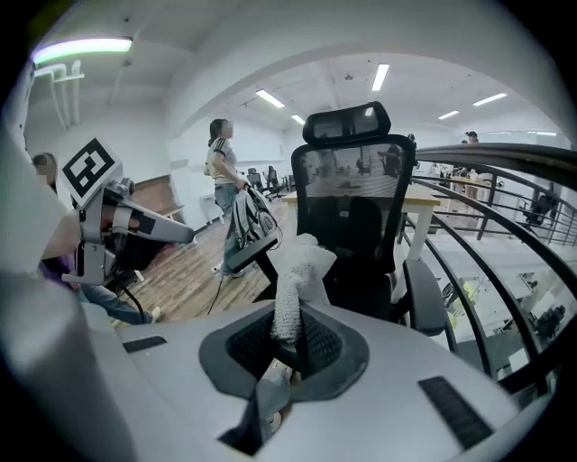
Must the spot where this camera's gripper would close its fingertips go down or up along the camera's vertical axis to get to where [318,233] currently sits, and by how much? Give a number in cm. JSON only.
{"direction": "up", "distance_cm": 4.9}

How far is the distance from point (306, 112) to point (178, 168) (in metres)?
4.83

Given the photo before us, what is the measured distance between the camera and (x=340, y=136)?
0.47m

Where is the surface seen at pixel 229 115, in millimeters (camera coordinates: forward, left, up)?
(2973, 1732, 3305)

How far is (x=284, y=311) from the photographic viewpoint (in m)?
0.08

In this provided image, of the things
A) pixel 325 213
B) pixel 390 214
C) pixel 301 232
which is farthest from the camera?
pixel 301 232

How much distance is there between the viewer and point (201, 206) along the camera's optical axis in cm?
285.6

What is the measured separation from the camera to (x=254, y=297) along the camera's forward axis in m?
1.05

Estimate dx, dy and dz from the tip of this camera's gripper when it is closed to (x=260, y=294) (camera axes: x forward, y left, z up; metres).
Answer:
(0.421, 0.119, -0.204)

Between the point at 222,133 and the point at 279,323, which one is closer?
the point at 279,323

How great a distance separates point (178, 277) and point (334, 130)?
208.0 centimetres

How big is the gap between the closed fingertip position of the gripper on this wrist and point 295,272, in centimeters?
2.3

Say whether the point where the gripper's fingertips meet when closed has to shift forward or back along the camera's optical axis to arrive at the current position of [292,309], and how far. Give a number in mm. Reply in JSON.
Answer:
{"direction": "back", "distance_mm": 21}

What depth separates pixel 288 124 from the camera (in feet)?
16.73

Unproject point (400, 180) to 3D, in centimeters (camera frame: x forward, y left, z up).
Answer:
(39.0, -39.3, 18.7)

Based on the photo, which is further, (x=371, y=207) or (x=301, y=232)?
(x=301, y=232)

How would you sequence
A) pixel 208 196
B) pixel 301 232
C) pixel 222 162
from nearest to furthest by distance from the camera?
pixel 301 232 < pixel 222 162 < pixel 208 196

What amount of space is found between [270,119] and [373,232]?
585.8 centimetres

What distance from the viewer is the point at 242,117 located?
11.181 feet

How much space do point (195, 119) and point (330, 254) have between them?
2.93 m

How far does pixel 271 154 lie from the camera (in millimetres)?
5072

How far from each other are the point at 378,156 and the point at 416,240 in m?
0.47

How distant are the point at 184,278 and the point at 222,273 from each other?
1.865 ft

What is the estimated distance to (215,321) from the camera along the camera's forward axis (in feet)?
0.19

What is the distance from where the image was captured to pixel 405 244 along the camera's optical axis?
1.19 meters

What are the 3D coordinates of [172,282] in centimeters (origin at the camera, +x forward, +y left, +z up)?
(130.1, 144.1, -61.8)

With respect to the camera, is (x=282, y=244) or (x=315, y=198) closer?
(x=315, y=198)
